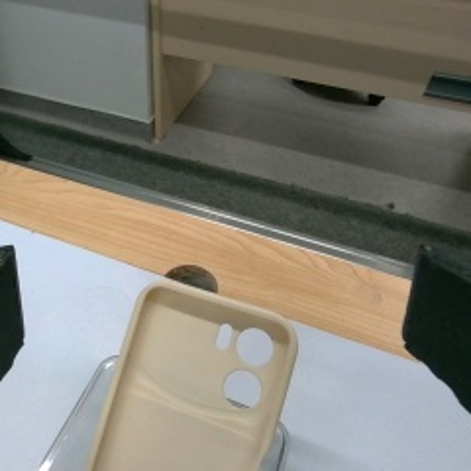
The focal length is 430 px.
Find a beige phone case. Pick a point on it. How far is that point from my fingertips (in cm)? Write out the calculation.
Where the fingertips would meet: at (209, 259), depth ~ 11.2 cm
Beige phone case: at (175, 426), depth ~ 20.6 cm
Forward = object depth - fingertip depth = 20.6 - 11.2 = 9.4 cm
Right of the fingertips ~ -0.9 cm
Down from the fingertips ~ 8.7 cm
Straight-line distance = sqrt(forward**2 + right**2 + down**2) = sqrt(9.4**2 + (-0.9)**2 + 8.7**2) = 12.8 cm
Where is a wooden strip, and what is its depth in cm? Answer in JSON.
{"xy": [334, 295], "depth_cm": 36.6}
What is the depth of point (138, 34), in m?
1.326
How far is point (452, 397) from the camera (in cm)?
28.2
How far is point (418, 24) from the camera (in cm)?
103.7
